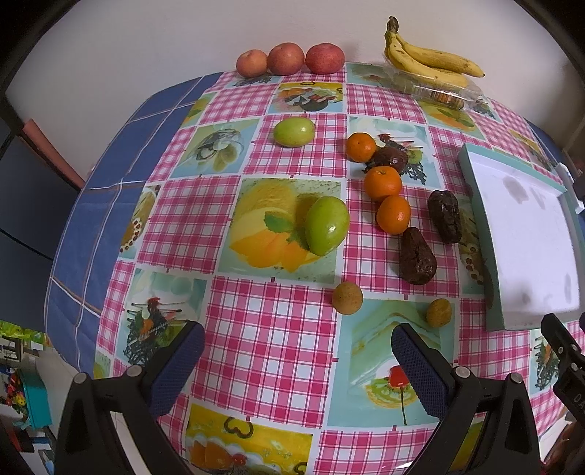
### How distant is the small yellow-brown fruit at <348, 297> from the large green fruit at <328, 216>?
0.067 metres

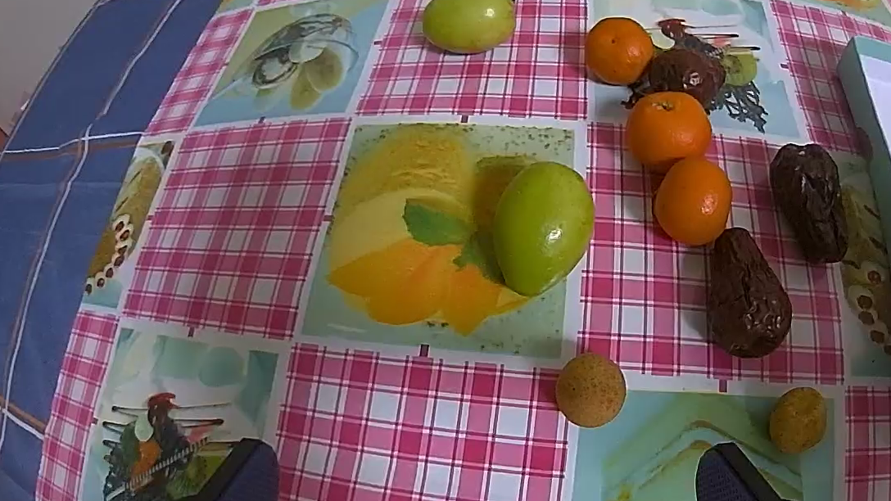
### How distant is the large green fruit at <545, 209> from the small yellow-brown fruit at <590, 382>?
0.065 metres

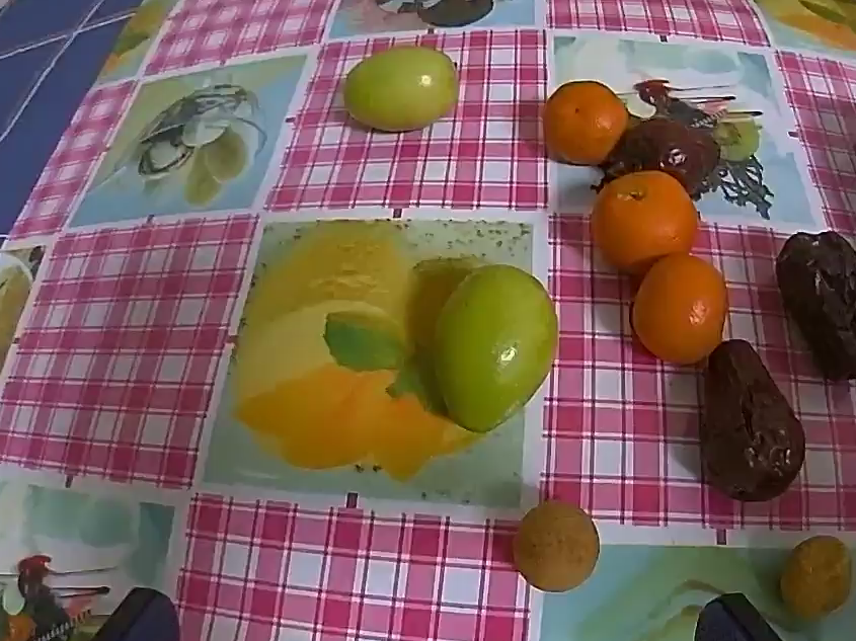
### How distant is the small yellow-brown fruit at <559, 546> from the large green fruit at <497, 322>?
0.068 metres

